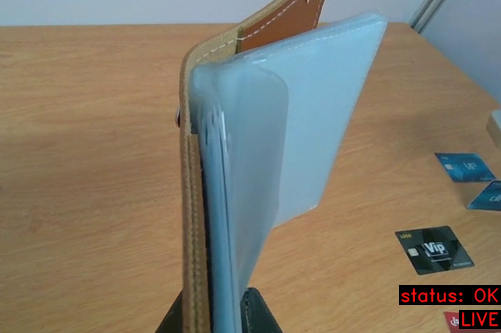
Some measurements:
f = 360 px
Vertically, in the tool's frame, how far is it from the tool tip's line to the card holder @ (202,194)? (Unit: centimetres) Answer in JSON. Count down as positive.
{"down_cm": -4.0}

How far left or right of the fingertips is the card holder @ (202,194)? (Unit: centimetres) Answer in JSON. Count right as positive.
{"right_cm": -0.3}

